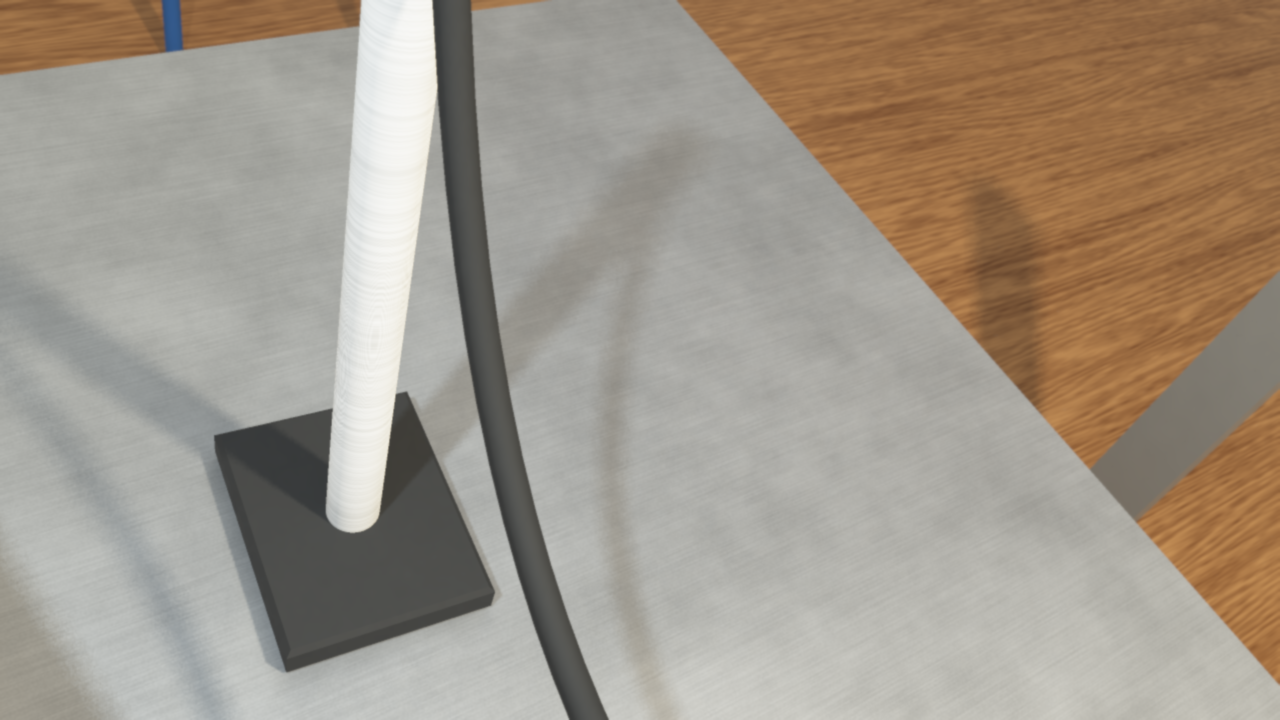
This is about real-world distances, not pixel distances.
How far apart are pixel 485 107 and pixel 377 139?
1.144 ft

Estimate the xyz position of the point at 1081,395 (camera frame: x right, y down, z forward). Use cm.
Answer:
(75.7, 6.1, 198.4)

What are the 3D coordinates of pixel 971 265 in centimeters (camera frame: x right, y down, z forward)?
(61.2, -17.4, 213.4)

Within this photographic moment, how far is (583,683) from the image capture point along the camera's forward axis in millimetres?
263

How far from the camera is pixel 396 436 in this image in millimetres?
463

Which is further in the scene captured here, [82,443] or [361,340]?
[82,443]

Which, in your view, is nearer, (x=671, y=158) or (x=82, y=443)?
(x=82, y=443)

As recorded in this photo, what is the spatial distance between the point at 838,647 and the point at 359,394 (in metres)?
0.224

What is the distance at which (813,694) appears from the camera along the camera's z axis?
0.452 meters

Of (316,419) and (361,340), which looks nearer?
(361,340)

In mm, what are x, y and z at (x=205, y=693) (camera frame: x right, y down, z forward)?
(-149, 114, 397)

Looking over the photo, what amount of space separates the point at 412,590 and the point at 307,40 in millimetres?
343

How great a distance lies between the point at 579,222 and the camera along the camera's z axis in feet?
1.932

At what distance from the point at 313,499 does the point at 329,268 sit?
0.134 metres

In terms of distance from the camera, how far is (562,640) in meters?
0.266

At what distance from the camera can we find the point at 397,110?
282mm

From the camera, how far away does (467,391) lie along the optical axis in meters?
0.504

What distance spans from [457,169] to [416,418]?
0.757ft

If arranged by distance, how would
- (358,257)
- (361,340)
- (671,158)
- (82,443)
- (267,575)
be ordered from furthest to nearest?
(671,158) > (82,443) > (267,575) > (361,340) > (358,257)

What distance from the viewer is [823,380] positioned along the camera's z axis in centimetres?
56.0

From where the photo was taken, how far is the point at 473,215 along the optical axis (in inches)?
10.25

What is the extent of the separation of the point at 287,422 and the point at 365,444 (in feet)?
0.264

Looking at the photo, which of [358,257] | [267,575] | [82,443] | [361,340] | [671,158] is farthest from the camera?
[671,158]
